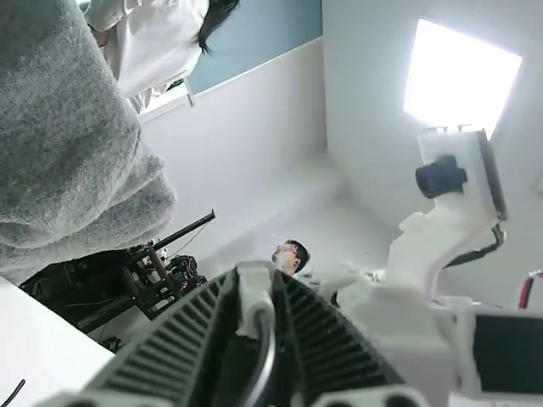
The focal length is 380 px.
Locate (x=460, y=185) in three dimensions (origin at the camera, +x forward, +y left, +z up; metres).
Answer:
(0.157, -0.080, 0.006)

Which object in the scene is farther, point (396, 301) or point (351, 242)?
point (351, 242)

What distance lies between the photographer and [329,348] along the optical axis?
0.092 m

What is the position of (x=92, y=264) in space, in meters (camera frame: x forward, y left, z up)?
(2.064, 0.914, -0.343)

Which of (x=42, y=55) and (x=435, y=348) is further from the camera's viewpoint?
(x=42, y=55)

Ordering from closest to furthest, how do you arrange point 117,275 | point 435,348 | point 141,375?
point 141,375 → point 435,348 → point 117,275

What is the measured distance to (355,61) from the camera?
296.0cm

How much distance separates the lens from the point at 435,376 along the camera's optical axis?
137mm

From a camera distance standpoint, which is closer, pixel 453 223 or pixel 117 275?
pixel 453 223

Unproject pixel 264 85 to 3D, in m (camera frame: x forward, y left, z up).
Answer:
(3.225, -0.003, 0.961)

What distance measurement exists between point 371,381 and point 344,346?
0.011m

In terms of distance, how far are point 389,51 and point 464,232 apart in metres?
2.757

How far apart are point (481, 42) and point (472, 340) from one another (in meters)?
2.247

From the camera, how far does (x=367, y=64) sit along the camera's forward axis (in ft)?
9.361

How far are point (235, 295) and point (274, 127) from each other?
350.9 centimetres

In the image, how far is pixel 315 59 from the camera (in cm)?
332.1

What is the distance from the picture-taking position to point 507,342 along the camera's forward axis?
139 millimetres

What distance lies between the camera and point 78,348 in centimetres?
56.1

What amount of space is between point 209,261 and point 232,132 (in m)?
1.285

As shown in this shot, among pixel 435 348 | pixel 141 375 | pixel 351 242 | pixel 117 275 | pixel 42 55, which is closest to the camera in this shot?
pixel 141 375

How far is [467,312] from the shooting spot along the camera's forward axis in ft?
0.474

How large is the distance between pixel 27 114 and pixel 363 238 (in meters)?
3.739

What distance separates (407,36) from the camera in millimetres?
2414
